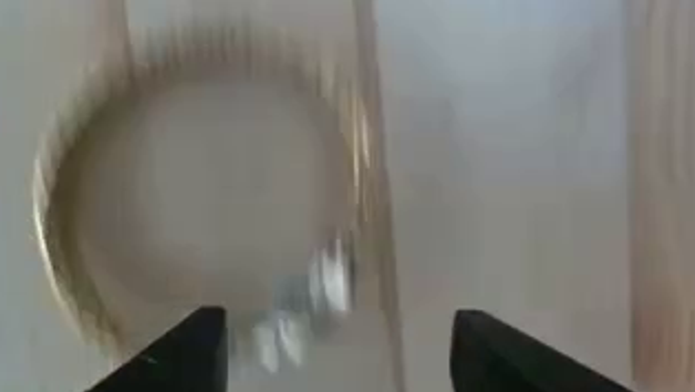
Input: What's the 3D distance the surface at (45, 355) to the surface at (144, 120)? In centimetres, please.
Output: roughly 5.1 cm
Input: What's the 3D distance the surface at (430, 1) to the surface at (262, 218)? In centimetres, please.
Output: roughly 4.9 cm
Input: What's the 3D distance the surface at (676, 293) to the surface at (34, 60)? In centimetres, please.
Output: roughly 12.6 cm
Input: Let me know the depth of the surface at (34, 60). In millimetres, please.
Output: roughly 125 mm
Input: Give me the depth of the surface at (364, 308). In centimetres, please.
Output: roughly 13.7 cm
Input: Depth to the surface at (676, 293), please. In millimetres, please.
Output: roughly 141 mm
